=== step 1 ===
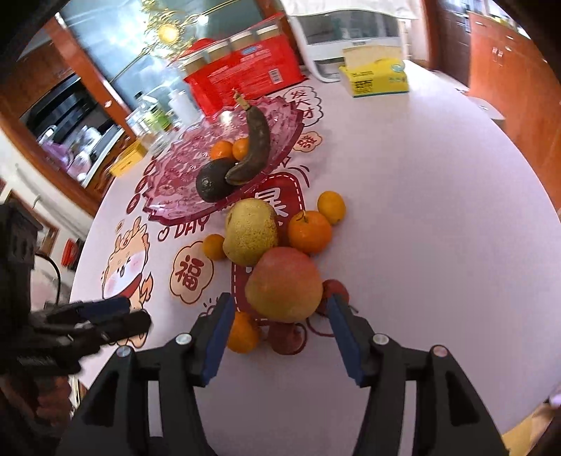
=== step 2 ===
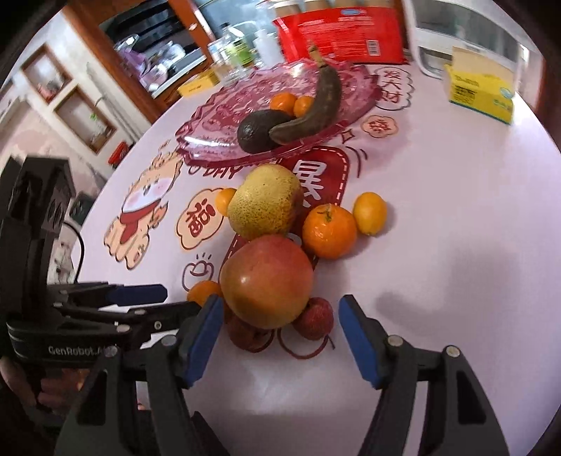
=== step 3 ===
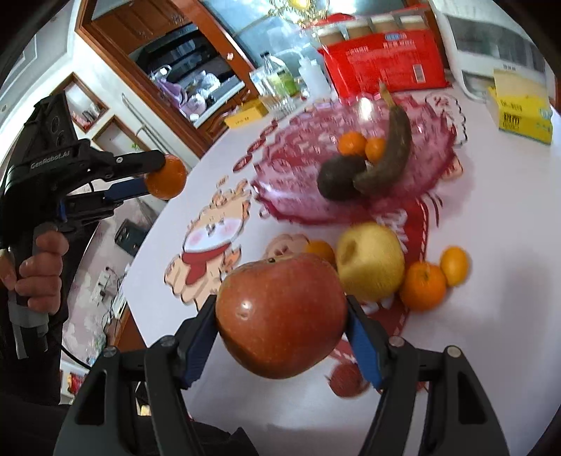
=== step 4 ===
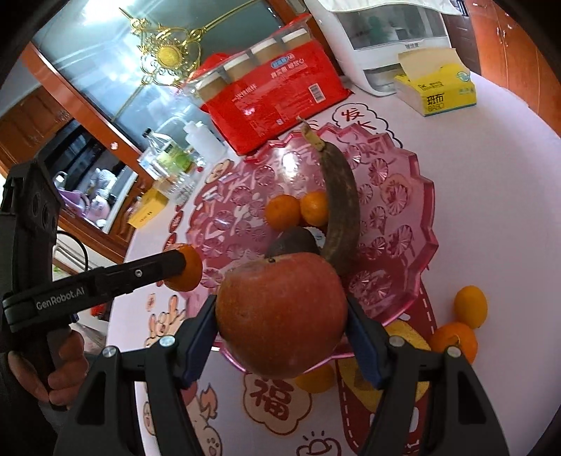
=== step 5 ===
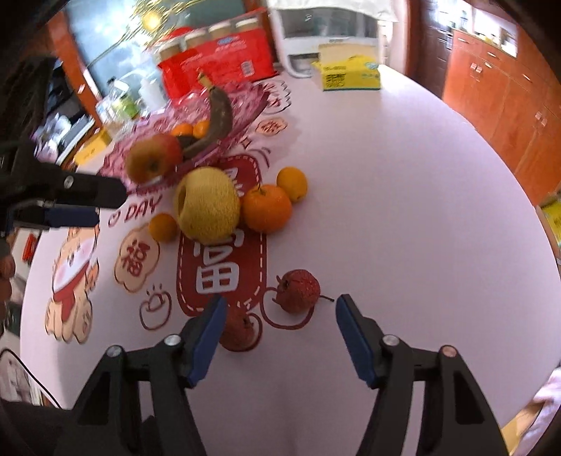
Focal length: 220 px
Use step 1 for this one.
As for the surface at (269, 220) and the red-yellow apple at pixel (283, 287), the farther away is the surface at (269, 220).
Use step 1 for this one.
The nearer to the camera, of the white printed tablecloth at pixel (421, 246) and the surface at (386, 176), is the white printed tablecloth at pixel (421, 246).
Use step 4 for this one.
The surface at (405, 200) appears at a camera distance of 6.2 in.
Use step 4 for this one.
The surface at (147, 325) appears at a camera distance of 13.4 in.
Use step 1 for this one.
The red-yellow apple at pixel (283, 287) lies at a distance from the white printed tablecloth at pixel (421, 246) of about 6.0 in.
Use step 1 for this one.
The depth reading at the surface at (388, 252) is 7.9 in.
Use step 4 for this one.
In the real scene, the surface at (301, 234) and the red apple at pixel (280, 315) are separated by 5.0 in, point to point.
